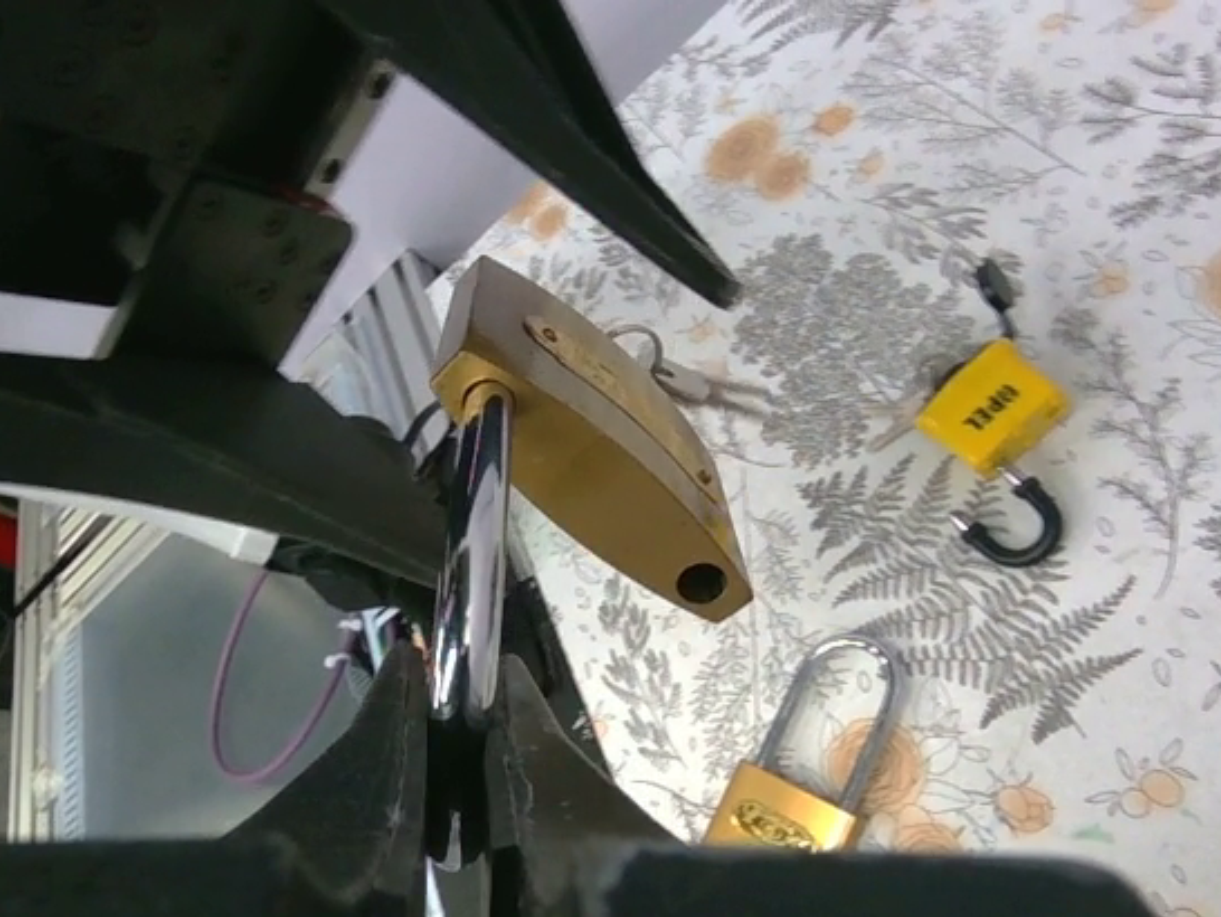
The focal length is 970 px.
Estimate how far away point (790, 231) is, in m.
0.521
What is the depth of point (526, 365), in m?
0.155
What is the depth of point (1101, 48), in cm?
43.8
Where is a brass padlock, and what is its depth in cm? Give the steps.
Location: (770, 815)
Edge pixels: (768, 731), (869, 779)
Apparent span = sqrt((869 - 768)**2 + (779 - 731)**2) = 112 px
Real span ~ 4.7 cm
Depth = focal length * real span / apparent span = 970 * 4.7 / 112 = 40.7 cm
